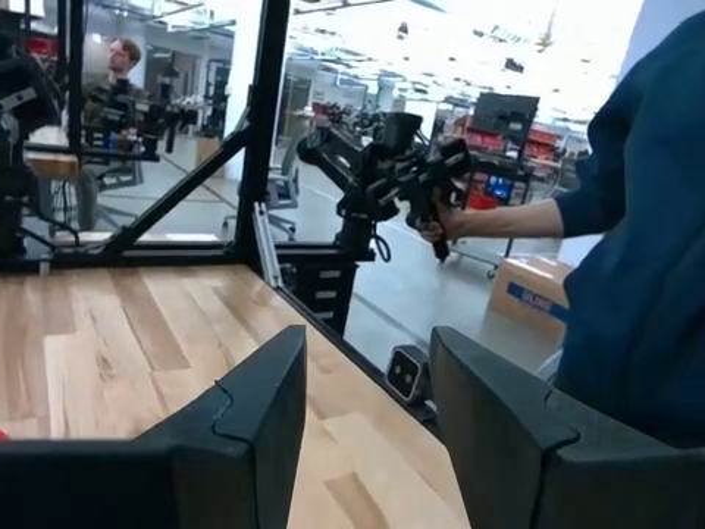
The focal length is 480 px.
Looking at the spot at pixel 436,50 and the spot at pixel 226,363, what sits nearer the lens is the spot at pixel 226,363.
The person seen at 682,221 and the spot at pixel 63,365 are 689 mm apart.
Measured from the camera, the spot at pixel 72,105 is 1725 mm away.
Of the spot at pixel 113,200 and the person seen at 682,221, the camera is farther from the spot at pixel 113,200.
Measured in 3D, the distance from the spot at pixel 226,363 to the spot at pixel 72,105 is 1662 mm.
